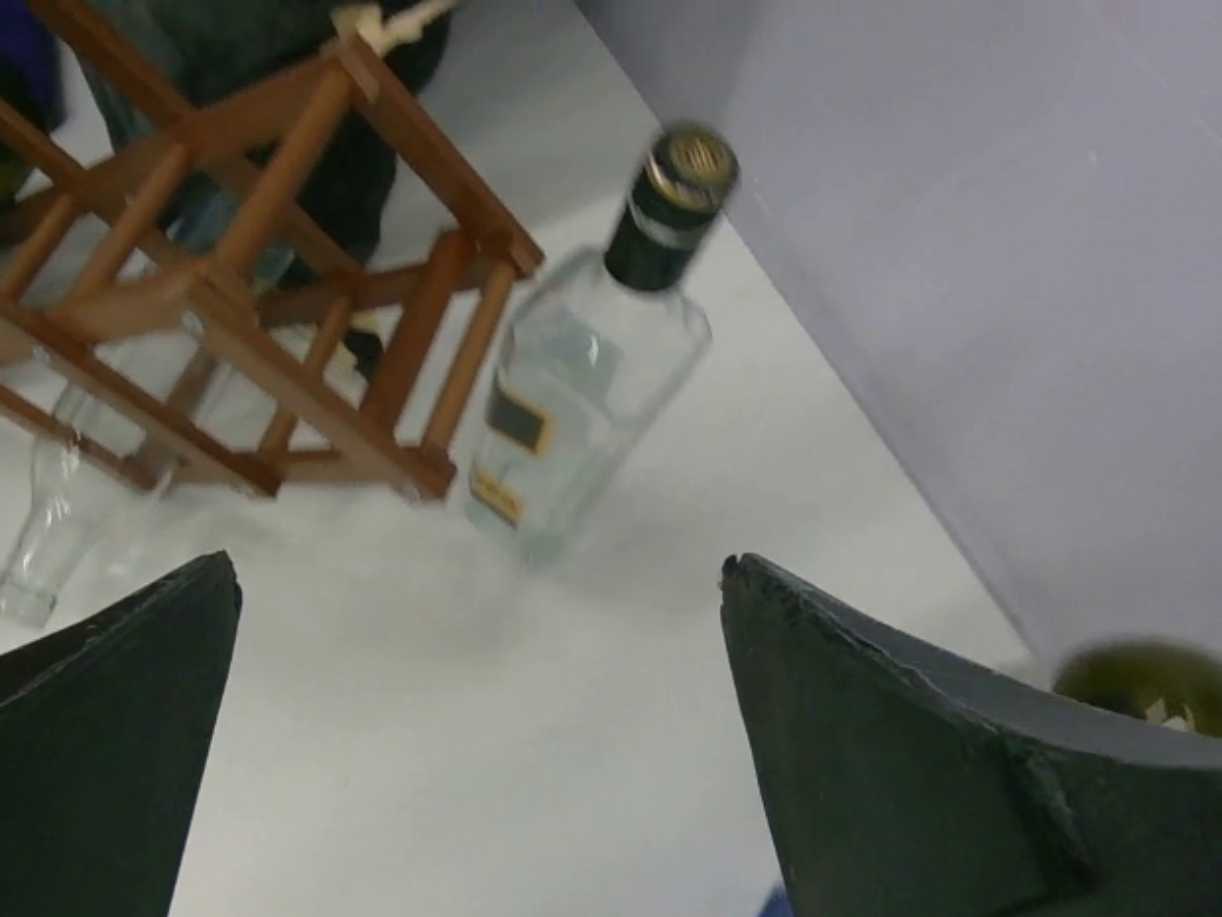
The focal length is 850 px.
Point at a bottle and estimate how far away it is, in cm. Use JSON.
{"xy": [609, 333], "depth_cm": 30.8}
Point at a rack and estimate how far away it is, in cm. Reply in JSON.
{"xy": [191, 296], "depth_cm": 25.9}
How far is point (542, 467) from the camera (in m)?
0.372
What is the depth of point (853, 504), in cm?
53.2
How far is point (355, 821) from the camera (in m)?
0.421
